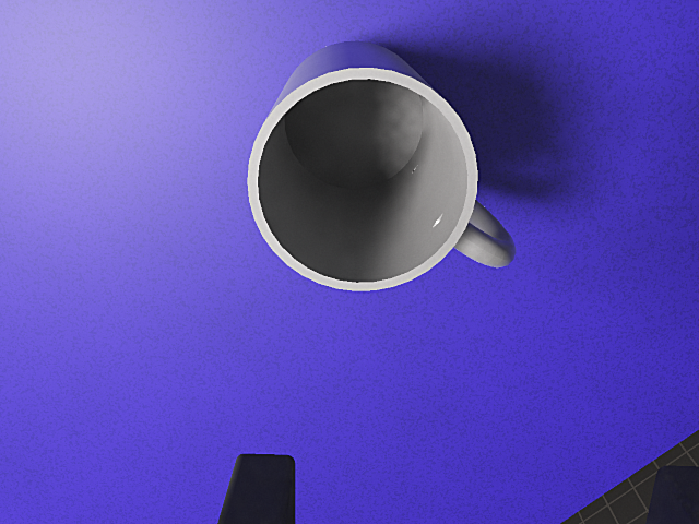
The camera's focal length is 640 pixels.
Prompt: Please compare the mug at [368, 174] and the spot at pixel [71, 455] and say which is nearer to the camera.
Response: The mug at [368, 174], by the look of it.

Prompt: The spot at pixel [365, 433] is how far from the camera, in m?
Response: Close to 0.358 m.

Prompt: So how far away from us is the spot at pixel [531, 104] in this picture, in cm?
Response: Its depth is about 29.0 cm.

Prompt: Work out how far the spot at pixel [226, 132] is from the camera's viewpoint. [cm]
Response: It's 29.3 cm away.

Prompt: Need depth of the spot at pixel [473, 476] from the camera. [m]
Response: The depth is 0.371 m.

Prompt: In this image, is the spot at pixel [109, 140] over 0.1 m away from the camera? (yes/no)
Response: yes

